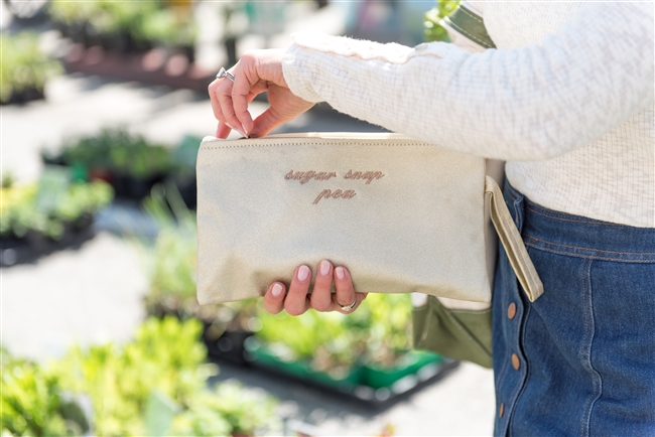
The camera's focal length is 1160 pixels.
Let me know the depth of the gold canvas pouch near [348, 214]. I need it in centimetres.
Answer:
91.8 centimeters.
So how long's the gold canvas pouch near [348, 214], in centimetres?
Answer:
25.0 centimeters.
